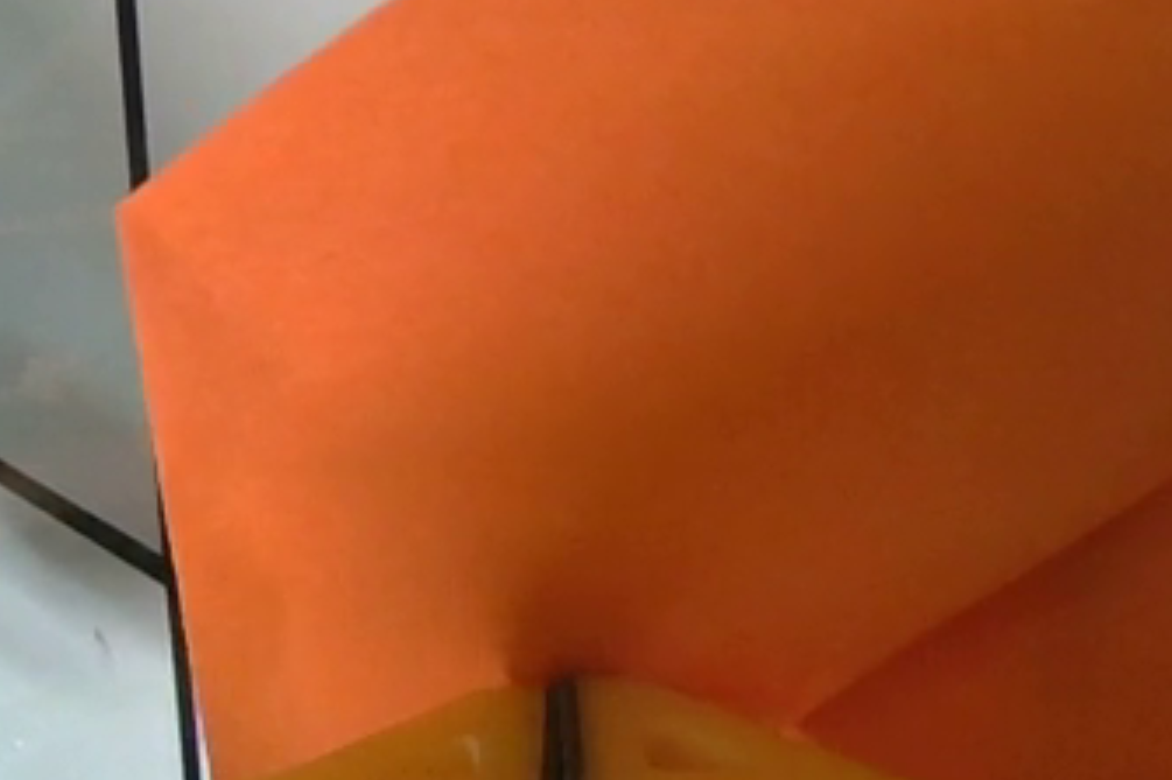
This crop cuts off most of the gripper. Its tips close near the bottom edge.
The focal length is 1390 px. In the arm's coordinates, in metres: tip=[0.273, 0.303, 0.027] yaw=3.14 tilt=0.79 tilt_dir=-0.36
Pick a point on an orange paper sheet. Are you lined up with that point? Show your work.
Orange paper sheet: at (1044, 82)
Where the gripper would land if it went straight down: (704, 668)
Error right in the picture ≈ 0.028 m
Error up in the picture ≈ 0.046 m
Picture right, in the arm's axes = (cos(yaw), sin(yaw)) = (cos(3.14), sin(3.14)) = (-1.000, 0.002)
Picture up, in the arm's axes = (-sin(yaw), cos(yaw)) = (-0.002, -1.000)
Move = error right × picture right + error up × picture up = 0.028 × (-1.000, 0.002) + 0.046 × (-0.002, -1.000) = (-0.028, -0.046) m
New position = tip + move = (0.273, 0.303) + (-0.028, -0.046) = (0.245, 0.257) m
Distance to move = √((-0.028)² + (-0.046)²) = 0.054 m
Lined up (within 0.02 m)? 0.054 ≥ 0.02, so no
